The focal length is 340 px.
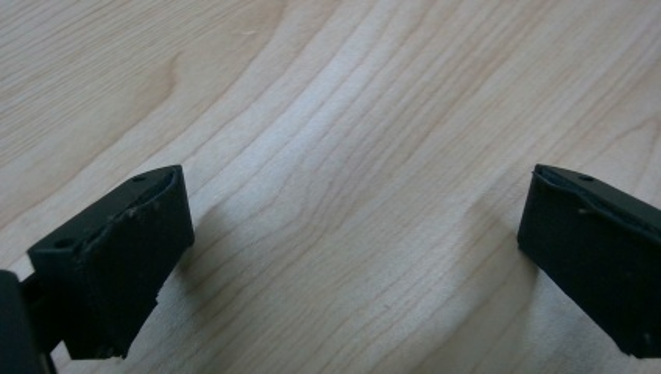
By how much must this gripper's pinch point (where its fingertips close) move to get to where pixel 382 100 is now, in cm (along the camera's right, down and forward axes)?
(0.7, -3.1, 0.1)

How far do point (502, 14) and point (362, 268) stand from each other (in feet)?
0.37

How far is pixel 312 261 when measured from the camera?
0.305 ft

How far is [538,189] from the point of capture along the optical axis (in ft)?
0.25

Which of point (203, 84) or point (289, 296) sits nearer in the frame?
point (289, 296)

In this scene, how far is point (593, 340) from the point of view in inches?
3.38

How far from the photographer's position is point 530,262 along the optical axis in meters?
0.09

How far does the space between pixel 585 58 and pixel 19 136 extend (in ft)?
0.64

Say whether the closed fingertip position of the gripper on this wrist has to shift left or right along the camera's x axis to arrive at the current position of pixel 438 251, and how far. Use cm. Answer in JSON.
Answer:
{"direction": "right", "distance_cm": 2.0}

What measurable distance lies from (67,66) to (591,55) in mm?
186

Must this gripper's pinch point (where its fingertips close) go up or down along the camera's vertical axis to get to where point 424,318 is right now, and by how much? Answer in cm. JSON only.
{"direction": "down", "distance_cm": 3.2}

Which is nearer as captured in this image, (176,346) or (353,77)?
(176,346)

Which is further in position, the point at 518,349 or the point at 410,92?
the point at 410,92

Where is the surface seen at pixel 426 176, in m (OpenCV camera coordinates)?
(0.029, -0.003, 0.103)

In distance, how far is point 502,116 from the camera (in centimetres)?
11.1

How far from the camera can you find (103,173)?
10.2cm

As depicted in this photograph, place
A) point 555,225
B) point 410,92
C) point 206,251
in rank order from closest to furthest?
point 555,225, point 206,251, point 410,92

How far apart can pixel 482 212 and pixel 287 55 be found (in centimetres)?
8.3

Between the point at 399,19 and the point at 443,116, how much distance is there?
0.04 meters

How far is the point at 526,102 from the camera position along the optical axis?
0.372 ft

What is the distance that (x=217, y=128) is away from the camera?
108 mm

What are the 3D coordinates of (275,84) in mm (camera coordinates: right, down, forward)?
(-19, -35, 115)

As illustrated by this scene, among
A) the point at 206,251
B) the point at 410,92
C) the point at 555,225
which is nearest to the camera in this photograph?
the point at 555,225

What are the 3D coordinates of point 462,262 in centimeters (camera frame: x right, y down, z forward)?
(3.6, 2.1, 9.3)

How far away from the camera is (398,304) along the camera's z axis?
89 millimetres

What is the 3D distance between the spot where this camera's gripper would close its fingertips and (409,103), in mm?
34
